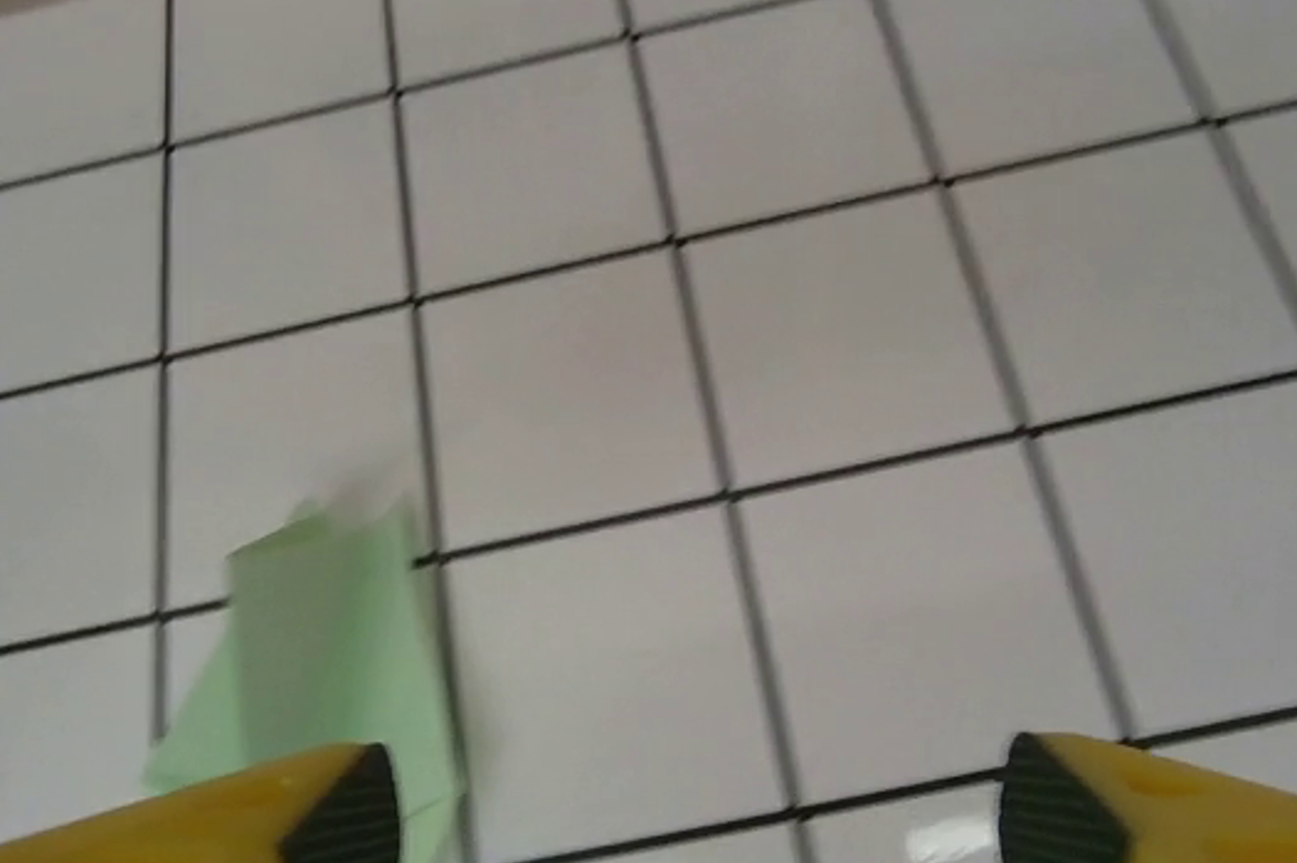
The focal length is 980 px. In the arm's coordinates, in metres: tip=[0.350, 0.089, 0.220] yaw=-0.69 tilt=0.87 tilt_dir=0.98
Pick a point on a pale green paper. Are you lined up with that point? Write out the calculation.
Pale green paper: pixel (324, 657)
Spot straight below the gripper: (783, 825)
Gap right in the image ≈ -0.148 m
Gap up in the image ≈ 0.053 m
Image right, in the arm's axes = (cos(yaw), sin(yaw)) = (cos(-0.69), sin(-0.69)) = (0.771, -0.637)
Image up, in the arm's axes = (-sin(yaw), cos(yaw)) = (0.637, 0.771)
Move = gap right × image right + gap up × image up = -0.148 × (0.771, -0.637) + 0.053 × (0.637, 0.771) = (-0.080, 0.135) m
Target = tip + move = (0.350, 0.089) + (-0.080, 0.135) = (0.270, 0.224) m
Distance to move = √((-0.080)² + 0.135²) = 0.157 m
Lined up (within 0.02 m)? 0.157 ≥ 0.02, so no
